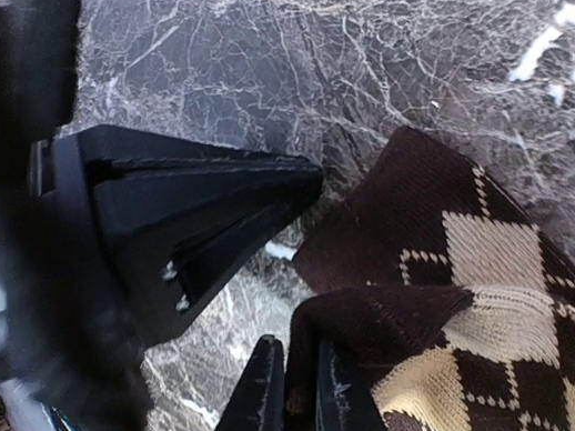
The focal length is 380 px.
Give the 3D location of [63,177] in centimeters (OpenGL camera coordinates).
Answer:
(-5.8, 1.0, -8.6)

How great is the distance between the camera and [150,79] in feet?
0.62

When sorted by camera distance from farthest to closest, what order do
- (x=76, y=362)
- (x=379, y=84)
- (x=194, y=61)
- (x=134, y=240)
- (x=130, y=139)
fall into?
(x=194, y=61) → (x=379, y=84) → (x=130, y=139) → (x=134, y=240) → (x=76, y=362)

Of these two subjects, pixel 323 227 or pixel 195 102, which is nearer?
pixel 323 227

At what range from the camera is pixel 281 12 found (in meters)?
0.15

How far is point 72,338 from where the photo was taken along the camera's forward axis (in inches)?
2.51

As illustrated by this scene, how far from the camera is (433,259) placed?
0.12m

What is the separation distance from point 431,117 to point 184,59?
0.12m

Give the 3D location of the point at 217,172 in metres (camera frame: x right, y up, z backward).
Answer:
(-0.020, 0.012, -0.105)

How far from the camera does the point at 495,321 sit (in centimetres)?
11.1

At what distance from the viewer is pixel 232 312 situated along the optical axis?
0.17m

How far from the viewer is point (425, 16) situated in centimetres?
11.8

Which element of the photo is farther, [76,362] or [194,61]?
[194,61]

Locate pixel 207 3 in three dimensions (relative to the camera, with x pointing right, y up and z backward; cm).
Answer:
(-4.0, 10.5, -16.7)

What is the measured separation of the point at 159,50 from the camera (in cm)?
18.5

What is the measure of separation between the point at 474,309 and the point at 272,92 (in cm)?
11.4

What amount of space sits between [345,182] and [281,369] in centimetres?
8.5

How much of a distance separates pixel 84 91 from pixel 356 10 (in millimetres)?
189

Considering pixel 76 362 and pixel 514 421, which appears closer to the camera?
pixel 76 362

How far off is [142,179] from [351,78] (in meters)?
0.09

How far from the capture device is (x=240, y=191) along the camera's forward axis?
0.349 feet

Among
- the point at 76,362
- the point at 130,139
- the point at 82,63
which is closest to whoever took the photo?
the point at 76,362

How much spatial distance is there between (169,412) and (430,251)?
0.19 metres
